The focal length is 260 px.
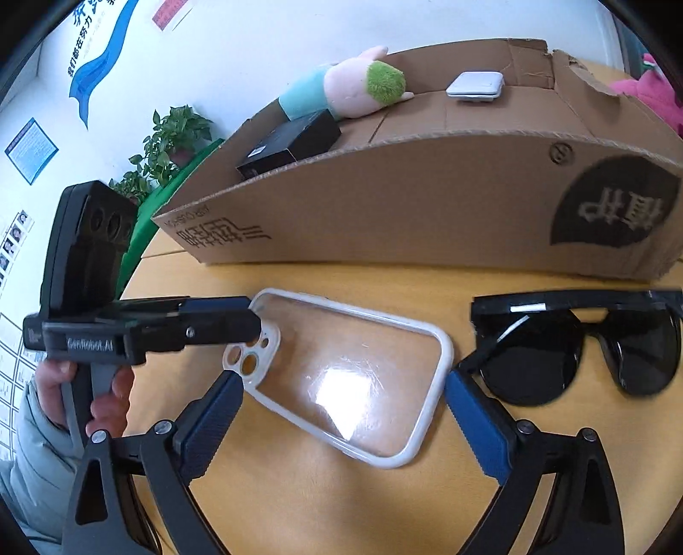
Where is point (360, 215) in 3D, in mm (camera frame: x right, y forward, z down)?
(9, 127, -41)

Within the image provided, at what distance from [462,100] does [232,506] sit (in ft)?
1.502

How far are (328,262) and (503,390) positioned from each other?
0.142m

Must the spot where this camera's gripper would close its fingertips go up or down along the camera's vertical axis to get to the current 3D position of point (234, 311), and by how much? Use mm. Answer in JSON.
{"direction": "up", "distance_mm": 28}

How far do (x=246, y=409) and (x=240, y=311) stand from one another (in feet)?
0.234

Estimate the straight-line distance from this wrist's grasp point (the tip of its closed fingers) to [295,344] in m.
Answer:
0.049

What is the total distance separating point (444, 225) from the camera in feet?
0.370

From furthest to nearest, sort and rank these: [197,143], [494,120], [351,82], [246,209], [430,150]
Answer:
1. [197,143]
2. [351,82]
3. [494,120]
4. [246,209]
5. [430,150]

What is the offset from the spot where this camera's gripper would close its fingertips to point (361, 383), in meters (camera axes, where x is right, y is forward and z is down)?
(0.010, 0.004, 0.009)

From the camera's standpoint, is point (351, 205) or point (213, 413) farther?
point (351, 205)

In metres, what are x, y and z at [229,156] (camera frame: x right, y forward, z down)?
(-0.148, 0.289, -0.185)

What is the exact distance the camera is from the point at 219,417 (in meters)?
0.083

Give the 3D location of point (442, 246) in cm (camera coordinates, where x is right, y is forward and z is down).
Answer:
(5.2, 12.7, -2.6)

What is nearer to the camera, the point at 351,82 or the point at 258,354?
the point at 258,354

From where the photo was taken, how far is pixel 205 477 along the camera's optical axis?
140 millimetres

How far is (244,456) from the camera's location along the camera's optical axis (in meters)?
0.138

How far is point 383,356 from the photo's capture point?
0.136 meters

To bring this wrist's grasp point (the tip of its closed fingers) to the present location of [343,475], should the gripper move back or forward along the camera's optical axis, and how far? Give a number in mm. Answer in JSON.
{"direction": "back", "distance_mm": 19}

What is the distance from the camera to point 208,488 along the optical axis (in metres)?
0.134

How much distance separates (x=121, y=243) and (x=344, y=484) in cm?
22.1

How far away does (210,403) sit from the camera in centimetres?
8.1

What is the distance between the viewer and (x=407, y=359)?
0.129 m

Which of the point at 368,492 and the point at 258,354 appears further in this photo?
the point at 258,354

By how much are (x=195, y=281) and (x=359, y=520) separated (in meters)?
0.292

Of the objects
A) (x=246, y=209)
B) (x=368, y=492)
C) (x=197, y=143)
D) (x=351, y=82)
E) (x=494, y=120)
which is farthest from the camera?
(x=197, y=143)

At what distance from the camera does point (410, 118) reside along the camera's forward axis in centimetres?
25.5

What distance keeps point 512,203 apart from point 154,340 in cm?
16.5
